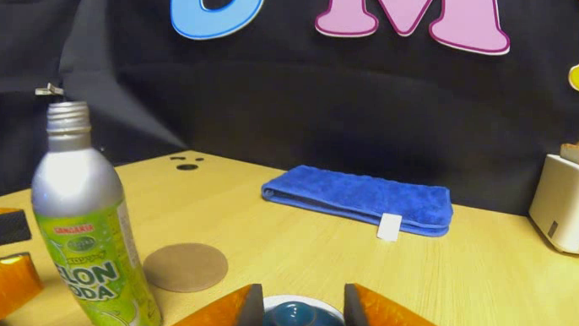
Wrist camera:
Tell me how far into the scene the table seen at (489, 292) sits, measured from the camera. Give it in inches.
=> about 9.0 in
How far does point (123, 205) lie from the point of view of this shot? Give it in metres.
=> about 0.149 m
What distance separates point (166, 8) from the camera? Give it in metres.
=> about 0.631 m
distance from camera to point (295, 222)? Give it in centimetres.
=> about 43.5 cm
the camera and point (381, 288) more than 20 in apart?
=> no
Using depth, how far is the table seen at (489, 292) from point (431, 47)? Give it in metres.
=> about 0.478 m
